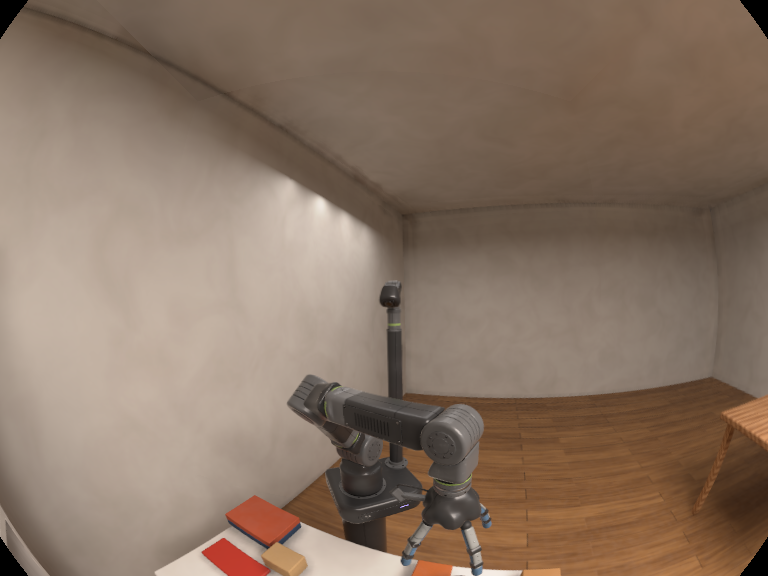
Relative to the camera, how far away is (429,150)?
2.070 metres

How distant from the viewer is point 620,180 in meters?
2.097

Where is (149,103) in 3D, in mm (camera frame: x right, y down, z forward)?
(-1084, -853, 734)

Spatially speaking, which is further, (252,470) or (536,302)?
(536,302)

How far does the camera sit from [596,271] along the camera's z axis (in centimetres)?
293.5

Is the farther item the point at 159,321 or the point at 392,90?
the point at 392,90

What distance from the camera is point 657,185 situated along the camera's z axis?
193.9 cm

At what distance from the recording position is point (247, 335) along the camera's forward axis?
4.616 ft

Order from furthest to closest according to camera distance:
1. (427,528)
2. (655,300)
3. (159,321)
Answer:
(655,300), (159,321), (427,528)

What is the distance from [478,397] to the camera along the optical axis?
11.624 ft

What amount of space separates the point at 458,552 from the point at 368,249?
9.087ft

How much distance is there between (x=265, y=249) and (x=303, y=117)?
914mm

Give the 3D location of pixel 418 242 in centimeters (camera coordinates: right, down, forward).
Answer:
(49.7, -65.5, 391.6)

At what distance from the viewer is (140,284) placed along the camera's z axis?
0.834 meters

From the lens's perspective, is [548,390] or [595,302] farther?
[548,390]

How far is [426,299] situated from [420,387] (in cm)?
131.0

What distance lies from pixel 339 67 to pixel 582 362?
4.100 meters

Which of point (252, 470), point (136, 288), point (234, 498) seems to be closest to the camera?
point (136, 288)

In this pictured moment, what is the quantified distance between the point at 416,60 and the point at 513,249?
289.1 centimetres

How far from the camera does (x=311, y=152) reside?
6.468 ft

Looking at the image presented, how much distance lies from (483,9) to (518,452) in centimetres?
312.1

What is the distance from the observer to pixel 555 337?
3.157 metres

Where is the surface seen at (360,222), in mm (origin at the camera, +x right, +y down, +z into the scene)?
(-240, -669, 2758)
